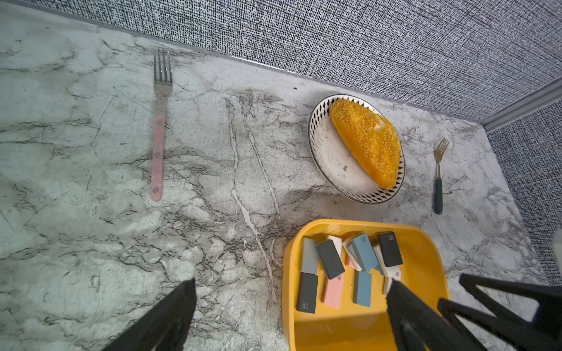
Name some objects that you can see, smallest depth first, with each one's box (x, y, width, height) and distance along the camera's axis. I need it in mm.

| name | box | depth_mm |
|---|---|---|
| black rectangular block | [297, 272, 21, 42] | 256 |
| black rectangular block | [316, 239, 29, 41] | 262 |
| pink rectangular block | [321, 274, 23, 35] | 272 |
| blue rectangular block | [352, 233, 27, 39] | 275 |
| yellow plastic bin | [282, 219, 167, 132] | 277 |
| white rectangular block | [342, 237, 19, 34] | 290 |
| black rectangular block | [377, 232, 26, 35] | 290 |
| fork with black handle | [150, 48, 23, 153] | 293 |
| blue rectangular block | [353, 271, 19, 36] | 294 |
| bread roll | [330, 99, 71, 91] | 309 |
| white patterned plate | [308, 94, 97, 110] | 350 |
| fork with black handle | [434, 138, 15, 76] | 475 |

